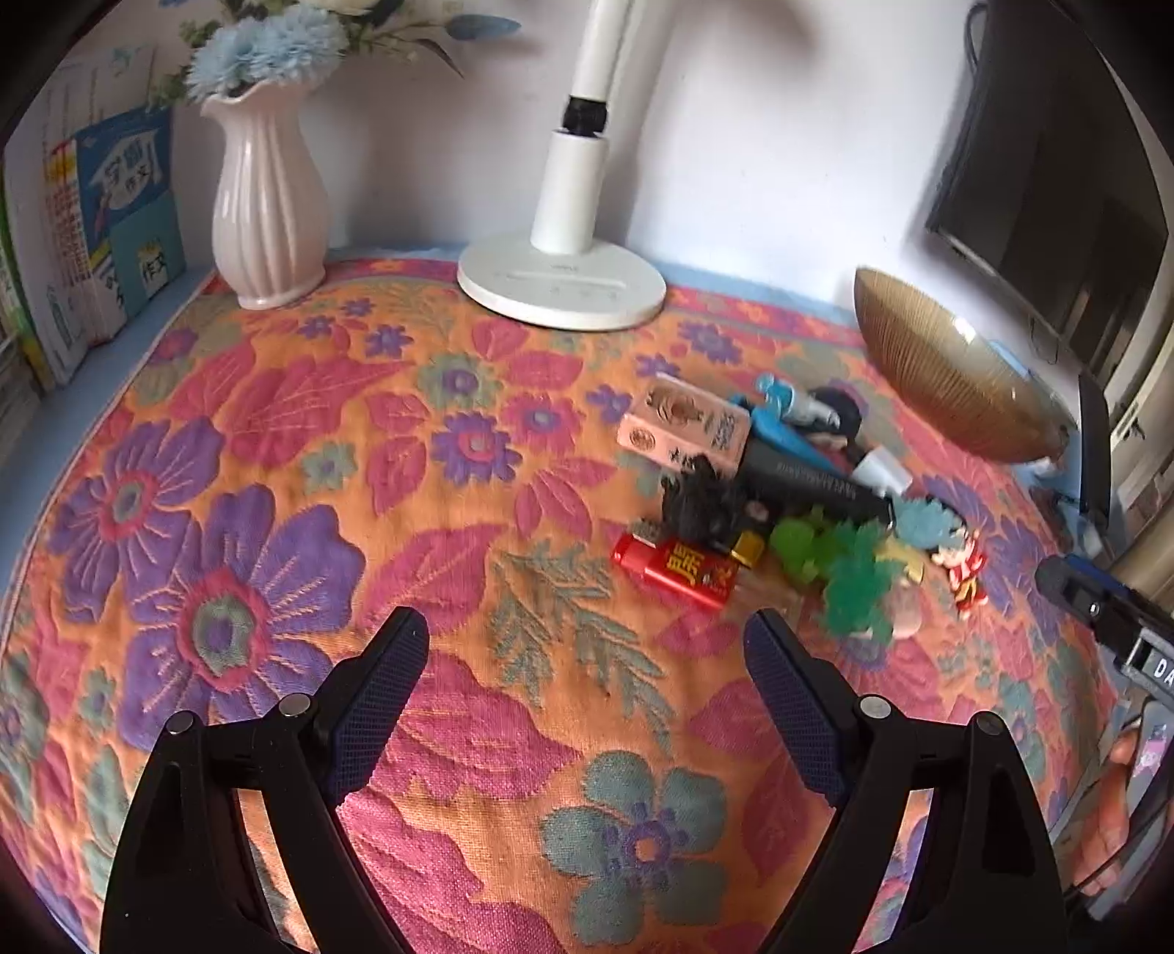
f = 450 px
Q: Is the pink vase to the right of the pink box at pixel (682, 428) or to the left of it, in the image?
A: left
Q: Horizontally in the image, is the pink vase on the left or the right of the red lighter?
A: left
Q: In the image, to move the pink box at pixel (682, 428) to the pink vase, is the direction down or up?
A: up
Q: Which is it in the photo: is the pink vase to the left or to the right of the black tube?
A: left
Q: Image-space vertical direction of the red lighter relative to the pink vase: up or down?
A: down
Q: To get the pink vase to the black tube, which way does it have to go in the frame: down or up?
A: down
